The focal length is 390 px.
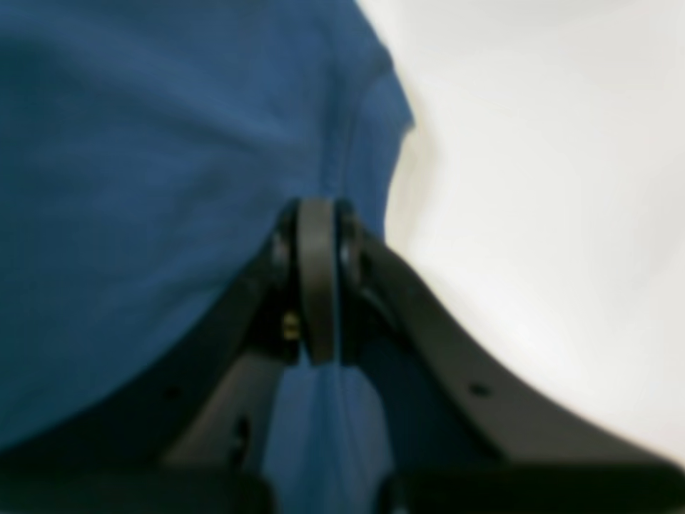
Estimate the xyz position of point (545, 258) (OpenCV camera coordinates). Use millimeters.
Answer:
(82, 0, 161)

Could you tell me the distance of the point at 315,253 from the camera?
0.09m

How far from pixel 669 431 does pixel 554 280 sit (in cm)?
8.0

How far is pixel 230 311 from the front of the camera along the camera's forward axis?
0.250 ft

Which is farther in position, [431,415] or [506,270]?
[506,270]

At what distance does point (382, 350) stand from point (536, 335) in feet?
0.35

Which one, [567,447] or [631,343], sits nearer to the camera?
[567,447]

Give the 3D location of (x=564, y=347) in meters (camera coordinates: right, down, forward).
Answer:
(0.090, 0.037, 0.161)

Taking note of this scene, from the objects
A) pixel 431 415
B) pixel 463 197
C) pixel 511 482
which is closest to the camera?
pixel 511 482

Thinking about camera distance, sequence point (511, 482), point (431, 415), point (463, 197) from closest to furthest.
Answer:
point (511, 482)
point (431, 415)
point (463, 197)

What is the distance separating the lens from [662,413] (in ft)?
0.54

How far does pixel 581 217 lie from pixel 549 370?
6.4cm

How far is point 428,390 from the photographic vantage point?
0.06 metres

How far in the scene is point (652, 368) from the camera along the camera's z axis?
165mm

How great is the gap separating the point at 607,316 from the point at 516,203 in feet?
0.20

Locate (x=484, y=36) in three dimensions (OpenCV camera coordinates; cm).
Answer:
(5.7, -9.0, 16.0)

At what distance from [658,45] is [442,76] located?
0.313ft

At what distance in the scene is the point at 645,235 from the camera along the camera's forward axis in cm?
16.6

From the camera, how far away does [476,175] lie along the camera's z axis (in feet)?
0.52

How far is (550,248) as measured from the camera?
162 mm

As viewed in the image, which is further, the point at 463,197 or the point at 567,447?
the point at 463,197

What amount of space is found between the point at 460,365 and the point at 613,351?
0.452 feet

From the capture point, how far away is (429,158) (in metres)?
0.16
